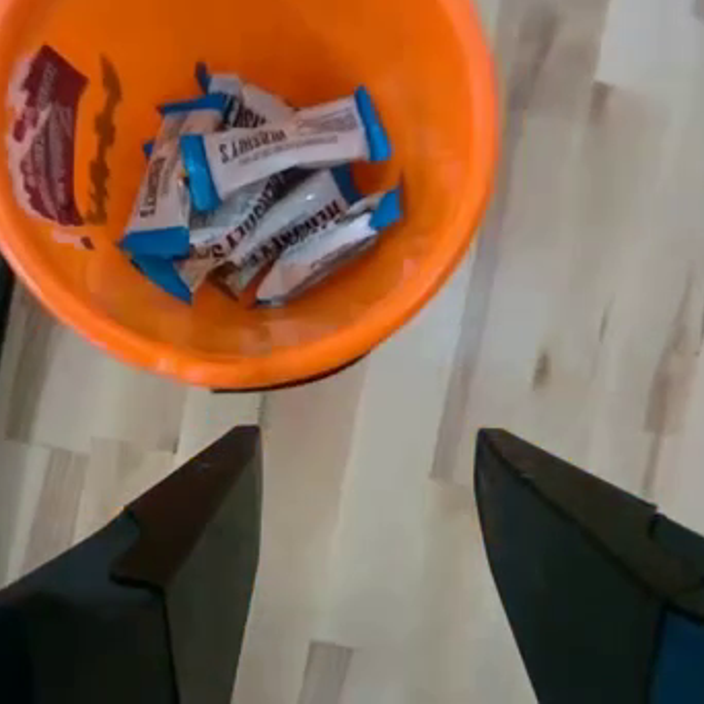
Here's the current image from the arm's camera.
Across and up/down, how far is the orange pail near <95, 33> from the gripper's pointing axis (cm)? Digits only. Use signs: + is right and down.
-9.1, -7.8
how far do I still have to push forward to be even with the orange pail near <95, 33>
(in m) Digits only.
0.174
